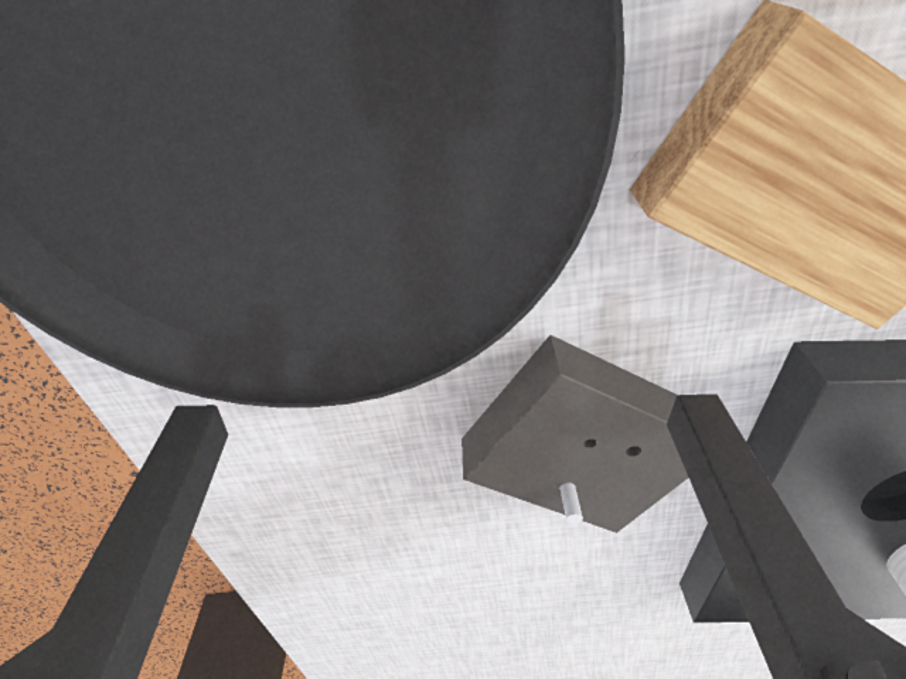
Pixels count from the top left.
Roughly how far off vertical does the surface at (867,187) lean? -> Around 90°.
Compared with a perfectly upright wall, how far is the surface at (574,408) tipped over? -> Around 90°.
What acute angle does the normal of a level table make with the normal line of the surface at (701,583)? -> Around 90°.
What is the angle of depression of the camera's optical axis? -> Around 52°.
